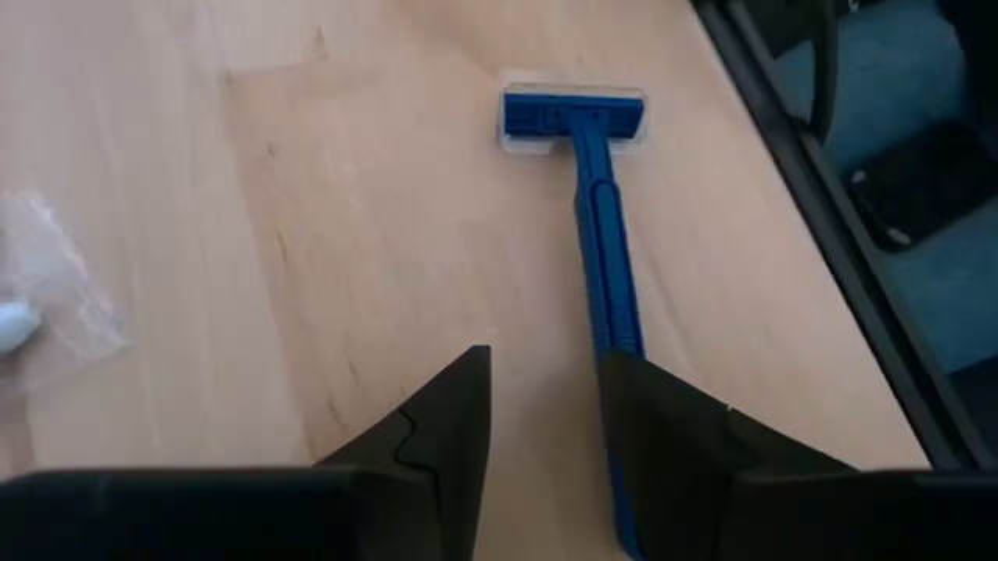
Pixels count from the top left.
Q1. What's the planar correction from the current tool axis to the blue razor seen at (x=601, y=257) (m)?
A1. Right: 0.01 meters, then up: 0.02 meters

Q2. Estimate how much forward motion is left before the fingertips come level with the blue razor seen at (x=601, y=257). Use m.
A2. 0.02 meters

